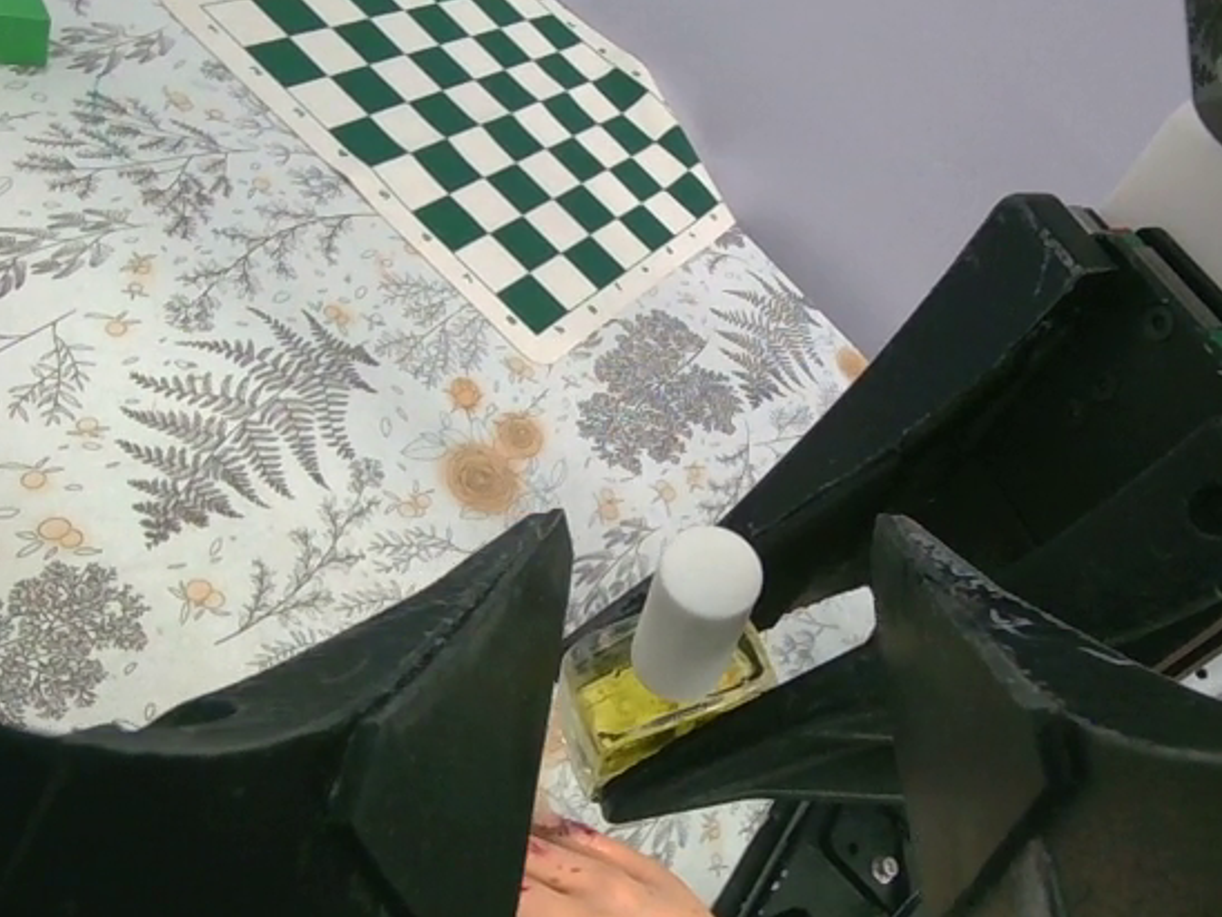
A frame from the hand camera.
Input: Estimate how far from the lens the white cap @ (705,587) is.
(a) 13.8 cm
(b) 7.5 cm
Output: (a)
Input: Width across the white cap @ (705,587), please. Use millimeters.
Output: 15 mm.
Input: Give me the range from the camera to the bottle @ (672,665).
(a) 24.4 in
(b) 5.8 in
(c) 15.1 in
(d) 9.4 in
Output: (b)
